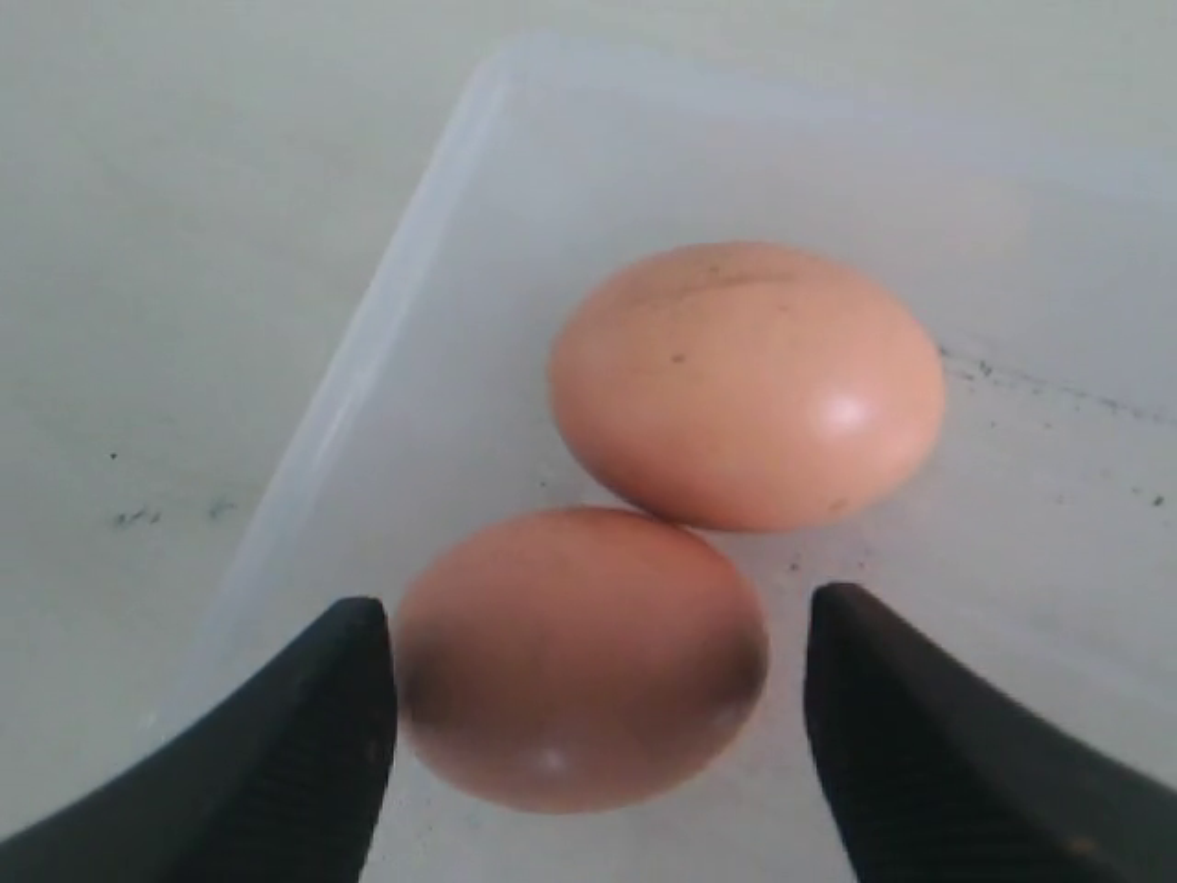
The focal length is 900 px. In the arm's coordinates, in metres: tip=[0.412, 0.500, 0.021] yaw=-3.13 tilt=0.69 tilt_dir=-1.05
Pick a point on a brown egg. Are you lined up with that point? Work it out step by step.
Brown egg: pixel (582, 648)
Going straight down, the gripper lands at: (596, 660)
Offset right in the picture: about -0.001 m
Offset up in the picture: about 0.002 m
Picture right, in the arm's axes = (cos(yaw), sin(yaw)) = (cos(-3.13), sin(-3.13)) = (-1.000, -0.012)
Picture up, in the arm's axes = (-sin(yaw), cos(yaw)) = (0.012, -1.000)
Move = offset right * picture right + offset up * picture up = -0.001 * (-1.000, -0.012) + 0.002 * (0.012, -1.000) = (0.001, -0.002) m
Goal = tip + move = (0.412, 0.500) + (0.001, -0.002) = (0.413, 0.498) m
Length of the move = sqrt(0.001^2 + (-0.002)^2) = 0.002 m
Lined up (within 0.02 m)? 0.002 < 0.02, so yes
